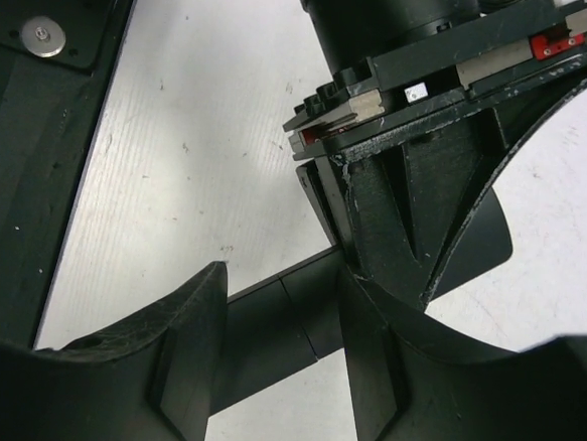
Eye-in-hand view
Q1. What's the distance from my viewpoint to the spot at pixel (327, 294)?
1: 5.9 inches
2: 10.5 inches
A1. 1: 5.9 inches

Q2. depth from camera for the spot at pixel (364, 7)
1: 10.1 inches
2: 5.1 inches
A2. 2: 5.1 inches

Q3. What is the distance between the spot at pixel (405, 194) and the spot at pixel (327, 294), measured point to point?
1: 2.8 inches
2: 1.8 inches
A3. 2: 1.8 inches

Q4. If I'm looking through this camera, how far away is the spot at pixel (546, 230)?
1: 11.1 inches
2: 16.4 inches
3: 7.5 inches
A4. 2: 16.4 inches

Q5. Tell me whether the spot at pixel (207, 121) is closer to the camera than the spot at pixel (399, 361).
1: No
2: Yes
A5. 1: No

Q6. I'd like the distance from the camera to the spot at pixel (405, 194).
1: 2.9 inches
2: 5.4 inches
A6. 2: 5.4 inches

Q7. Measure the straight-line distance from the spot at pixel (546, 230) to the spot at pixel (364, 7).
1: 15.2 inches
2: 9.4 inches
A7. 1: 15.2 inches

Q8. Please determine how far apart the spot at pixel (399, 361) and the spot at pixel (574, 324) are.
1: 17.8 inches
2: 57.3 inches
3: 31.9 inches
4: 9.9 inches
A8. 1: 17.8 inches

